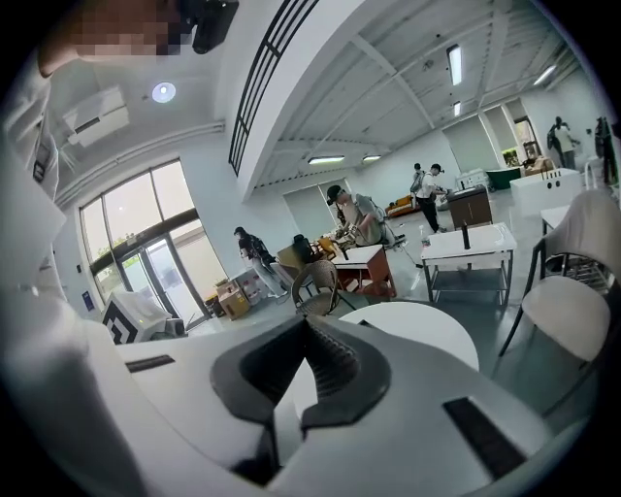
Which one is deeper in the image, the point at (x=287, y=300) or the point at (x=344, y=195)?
the point at (x=287, y=300)
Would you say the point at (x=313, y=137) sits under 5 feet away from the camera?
nope
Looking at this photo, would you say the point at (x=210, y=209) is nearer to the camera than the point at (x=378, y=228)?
nope
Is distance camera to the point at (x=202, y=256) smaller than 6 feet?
nope
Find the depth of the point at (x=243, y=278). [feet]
10.2 feet
